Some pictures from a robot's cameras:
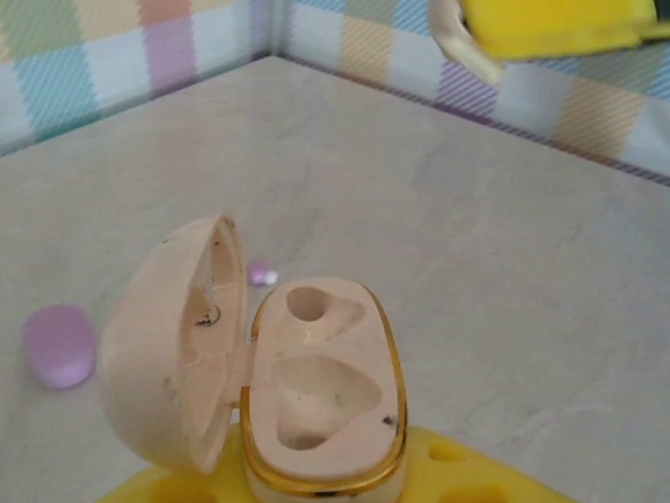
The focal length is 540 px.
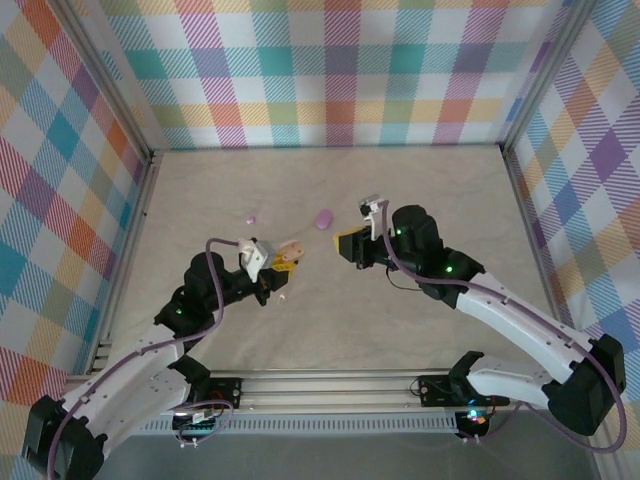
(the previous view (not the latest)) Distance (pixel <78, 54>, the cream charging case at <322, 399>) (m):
0.671
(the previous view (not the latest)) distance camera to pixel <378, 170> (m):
0.603
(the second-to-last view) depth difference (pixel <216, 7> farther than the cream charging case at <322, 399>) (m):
0.706
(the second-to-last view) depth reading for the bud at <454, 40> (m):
0.137
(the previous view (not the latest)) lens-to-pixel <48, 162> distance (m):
0.560
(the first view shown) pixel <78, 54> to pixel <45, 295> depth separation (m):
0.216
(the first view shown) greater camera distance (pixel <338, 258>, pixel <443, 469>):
pixel <338, 258>
